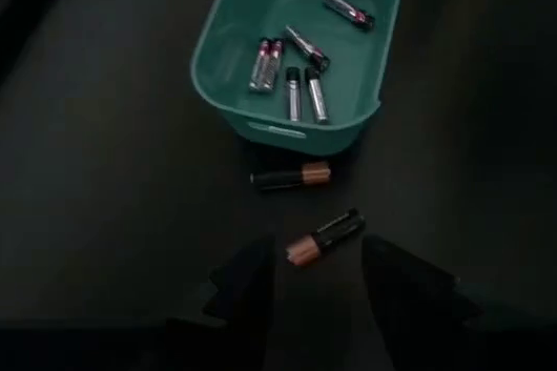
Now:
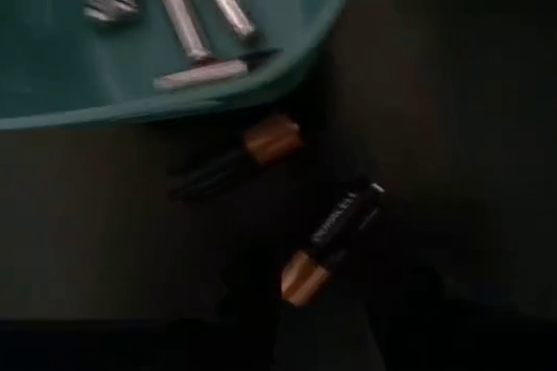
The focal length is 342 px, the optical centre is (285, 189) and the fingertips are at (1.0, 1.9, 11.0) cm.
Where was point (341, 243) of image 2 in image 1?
[331, 237]
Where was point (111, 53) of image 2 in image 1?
[249, 103]
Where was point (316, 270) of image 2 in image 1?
[314, 248]
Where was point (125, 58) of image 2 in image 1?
[254, 107]
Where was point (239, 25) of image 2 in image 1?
[319, 115]
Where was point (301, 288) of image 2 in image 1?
[302, 255]
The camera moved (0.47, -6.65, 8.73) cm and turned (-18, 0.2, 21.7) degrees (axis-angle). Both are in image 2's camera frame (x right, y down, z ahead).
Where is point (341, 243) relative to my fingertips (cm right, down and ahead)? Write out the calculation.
In image 1: (331, 237)
Lens distortion: small
Corrected for the turn = (331, 237) rotated by (18, -0.2, -21.7) degrees = (325, 111)
Shift in y = 111 - 243 = -132 px
Pixels from centre = 111 - 189 = -78 px
Depth = (focal length * move down - pixels from centre * move ahead) / shift = (342 * (-6.65) - (-78) * 8.73) / (-132) = (-2274.3 - (-680.94)) / (-132) = -1593.36 / (-132) = 12.1 cm
Right of the camera = (x - centre x) * depth / focal length = (341 - 285) * 12.1 / 342 = 2.0 cm
Down from the camera = (y - centre y) * depth / focal length = (243 - 189) * 12.1 / 342 = 1.9 cm
From the fingertips = (right, down, depth) - fingertips = (2.0, 1.9, 12.1) - (1.0, 1.9, 11.0) = (1.0, 0.0, 1.1) cm
Between the fingers? maybe
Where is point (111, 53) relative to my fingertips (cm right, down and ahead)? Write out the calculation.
In image 1: (249, 103)
Lens distortion: small
Corrected for the turn = (249, 103) rotated by (18, -0.2, -21.7) degrees = (188, 1)
Shift in x = 188 - 111 = 77 px
Pixels from centre = 188 - 285 = -97 px
Depth = (focal length * move right - pixels from centre * move ahead) / shift = (342 * 0.47 - (-97) * 8.73) / 77 = (160.74 - (-846.81)) / 77 = 1007.55 / 77 = 13.1 cm
Right of the camera ≈ -6.8 cm
Down from the camera ≈ -5.3 cm
From the fingertips = (right, down, depth) - fingertips = (-6.8, -5.3, 13.1) - (1.0, 1.9, 11.0) = (-7.8, -7.2, 2.1) cm
Between the fingers? no
